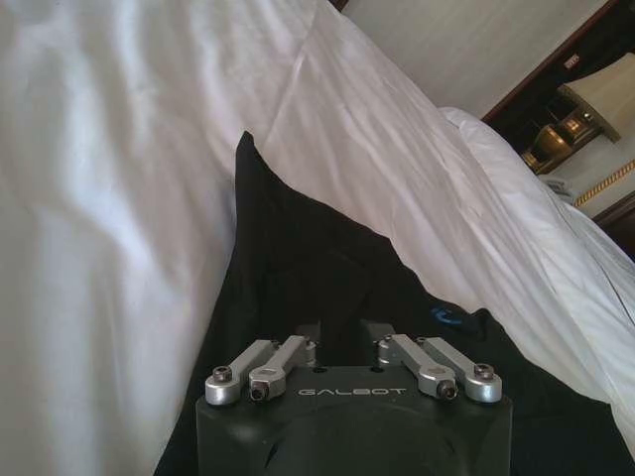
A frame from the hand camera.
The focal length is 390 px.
Q1. Point (260,55) and point (30,48): which is further from the camera?
A1. That would be point (260,55).

Q2. What's the length of the vector from point (260,55) to point (25,184) (centimetres)?
A2. approx 37.6 cm

Q3. Which is further into the scene, point (559,141) or point (502,29)?
A3. Point (502,29) is farther.

Q4. Find out if point (25,184) is farther than 26 cm from the camera
Yes or no?
A4. no

Q5. What is the depth value of point (42,407) (centimetres)?
A5. Somewhere near 13.9 cm.

Q6. Tell me if point (261,240) is nearer to the camera than 14 cm. Yes or no?
A6. no

Q7. Find the distance between point (261,240) and point (42,407). Report lengths in centimetres.
A7. Around 15.6 cm, point to point.

